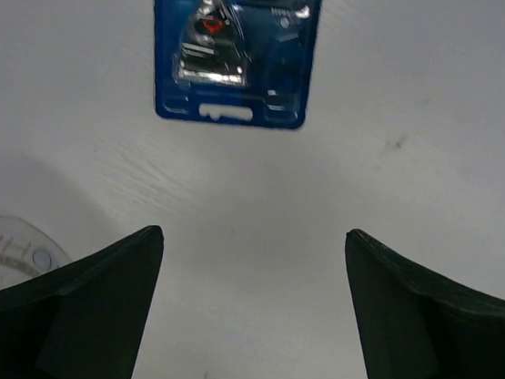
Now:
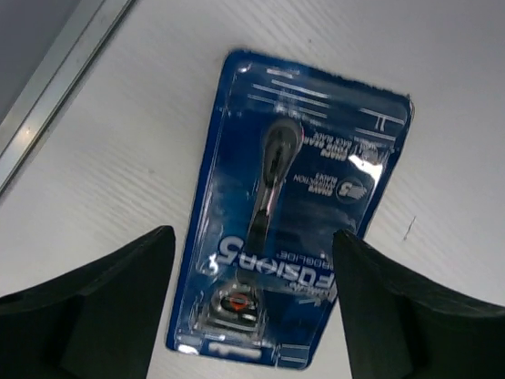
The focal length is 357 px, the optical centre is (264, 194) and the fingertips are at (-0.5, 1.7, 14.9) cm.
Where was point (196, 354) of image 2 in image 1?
[189, 120]
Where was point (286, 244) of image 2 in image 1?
out of view
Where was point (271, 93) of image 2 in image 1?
out of view
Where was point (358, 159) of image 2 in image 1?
out of view
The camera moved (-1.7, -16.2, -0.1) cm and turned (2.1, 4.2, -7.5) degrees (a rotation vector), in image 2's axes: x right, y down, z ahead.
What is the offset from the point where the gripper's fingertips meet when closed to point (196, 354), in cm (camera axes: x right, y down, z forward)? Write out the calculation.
In image 1: (189, 120)
Lens distortion: small
Without the rotation = (189, 120) rotated by (-2.1, -4.2, 7.5) degrees = (172, 121)
Parallax in y = 121 - 354 = -233 px
Pixels from centre = 121 - 194 = -73 px
Depth = (focal length × move down - pixels from centre × move ahead) / parallax = (357 × (-16.2) - (-73) × (-0.1)) / (-233) = (-5783.4 - 7.3) / (-233) = -5790.7 / (-233) = 24.9 cm
Right of the camera = (x - centre x) × depth / focal length = (196 - 264) × 24.9 / 357 = -4.7 cm
Down from the camera = (y - centre y) × depth / focal length = (354 - 194) × 24.9 / 357 = 11.2 cm
From the fingertips = (right, down, depth) - fingertips = (-4.7, 11.2, 24.9) - (-0.5, 1.7, 14.9) = (-4.2, 9.5, 10.0) cm
Between the fingers? no
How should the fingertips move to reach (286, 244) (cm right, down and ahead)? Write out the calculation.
In image 1: out of view, so can't triangulate
Depth by eye ≈ 21.7 cm
Right of the camera = (x - centre x) × depth / focal length = (286 - 264) × 21.7 / 357 = 1.3 cm
Down from the camera = (y - centre y) × depth / focal length = (244 - 194) × 21.7 / 357 = 3.0 cm
From the fingertips = (right, down, depth) - fingertips = (1.3, 3.0, 21.7) - (-0.5, 1.7, 14.9) = (1.8, 1.3, 6.8) cm
Between the fingers? no
